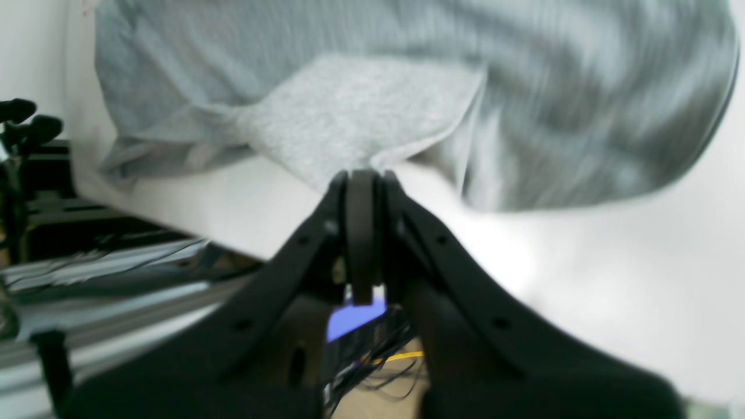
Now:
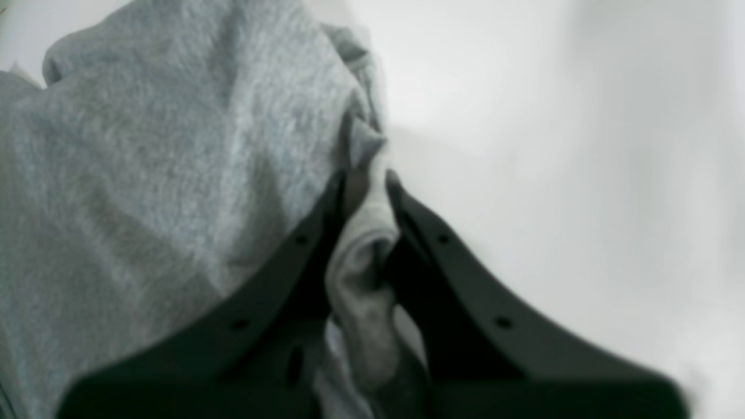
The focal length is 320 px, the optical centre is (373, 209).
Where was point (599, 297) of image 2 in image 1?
out of view
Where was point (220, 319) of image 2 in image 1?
on the gripper
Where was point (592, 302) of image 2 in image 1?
out of view
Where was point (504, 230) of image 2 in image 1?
out of view
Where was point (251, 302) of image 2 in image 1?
on the gripper
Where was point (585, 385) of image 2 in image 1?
on the gripper
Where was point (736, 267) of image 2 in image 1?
out of view
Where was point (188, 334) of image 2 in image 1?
on the gripper
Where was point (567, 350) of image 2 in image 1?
on the gripper
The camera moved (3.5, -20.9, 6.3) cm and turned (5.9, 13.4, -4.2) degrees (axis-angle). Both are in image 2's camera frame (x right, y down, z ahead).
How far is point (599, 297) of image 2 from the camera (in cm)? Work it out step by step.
Same point in image 1: out of view, so can't triangulate
Estimated depth ≈ 12.5 cm
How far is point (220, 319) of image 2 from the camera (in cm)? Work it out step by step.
Same point in image 1: it moves with the camera, so can't triangulate
Estimated depth ≈ 6.0 cm
